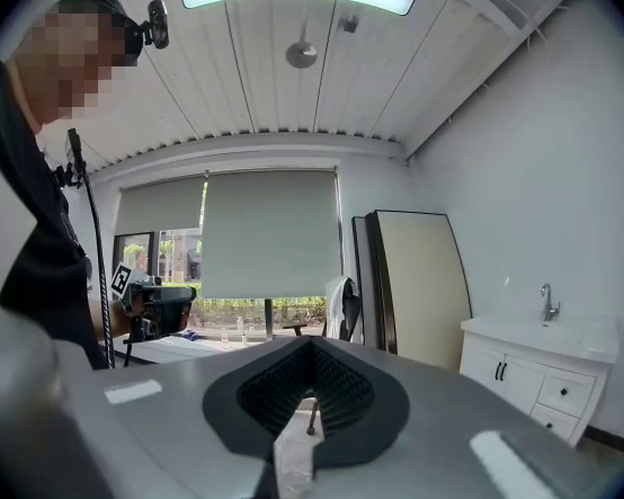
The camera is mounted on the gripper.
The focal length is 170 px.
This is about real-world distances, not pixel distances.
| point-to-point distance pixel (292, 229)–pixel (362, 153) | 1.40m |
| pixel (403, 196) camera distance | 2.04m |
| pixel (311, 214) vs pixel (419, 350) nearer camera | Pixel (419, 350) |
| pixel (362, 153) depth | 2.08m |
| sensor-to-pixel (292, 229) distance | 2.06m |
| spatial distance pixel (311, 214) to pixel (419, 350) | 1.85m |
